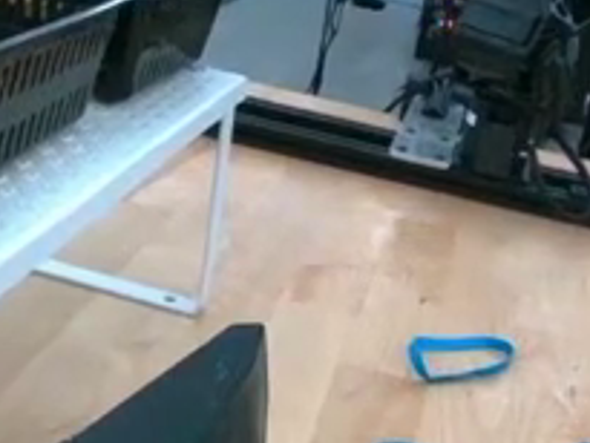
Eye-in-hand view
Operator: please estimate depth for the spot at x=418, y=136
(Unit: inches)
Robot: The spot at x=418, y=136 has a depth from the camera of 31.2 in.
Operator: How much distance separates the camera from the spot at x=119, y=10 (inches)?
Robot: The depth of the spot at x=119, y=10 is 14.6 in.
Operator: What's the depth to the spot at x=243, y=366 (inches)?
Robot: The camera sees the spot at x=243, y=366 at a depth of 3.7 in.
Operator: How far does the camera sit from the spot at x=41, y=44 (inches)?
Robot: The depth of the spot at x=41, y=44 is 12.0 in.
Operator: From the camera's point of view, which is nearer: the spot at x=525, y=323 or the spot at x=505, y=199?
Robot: Depth-wise, of the spot at x=525, y=323 and the spot at x=505, y=199, the nearer is the spot at x=525, y=323.
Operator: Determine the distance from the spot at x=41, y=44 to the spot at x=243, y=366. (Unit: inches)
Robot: A string stretched from the spot at x=41, y=44 to the spot at x=243, y=366 would measure 9.3 in.
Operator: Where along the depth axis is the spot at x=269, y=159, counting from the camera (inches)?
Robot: From where the picture was taken, the spot at x=269, y=159 is about 29.8 in away.
